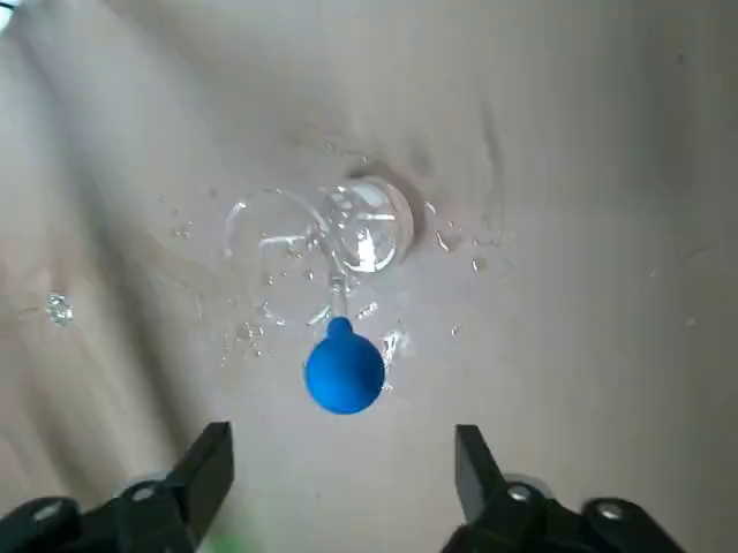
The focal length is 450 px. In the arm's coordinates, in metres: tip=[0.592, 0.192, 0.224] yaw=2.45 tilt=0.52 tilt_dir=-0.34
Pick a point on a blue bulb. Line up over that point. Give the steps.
Blue bulb: at (344, 368)
Spot straight below the gripper: (379, 400)
Error right in the picture ≈ -0.012 m
Error up in the picture ≈ 0.015 m
Picture right, in the arm's axes = (cos(yaw), sin(yaw)) = (cos(2.45), sin(2.45)) = (-0.770, 0.638)
Picture up, in the arm's axes = (-sin(yaw), cos(yaw)) = (-0.638, -0.770)
Move = error right * picture right + error up * picture up = -0.012 * (-0.770, 0.638) + 0.015 * (-0.638, -0.770) = (0.000, -0.019) m
Goal = tip + move = (0.592, 0.192) + (0.000, -0.019) = (0.592, 0.173) m
Length of the move = sqrt(0.000^2 + (-0.019)^2) = 0.019 m
Lined up before the move (within 0.02 m)? 0.019 < 0.02, so yes
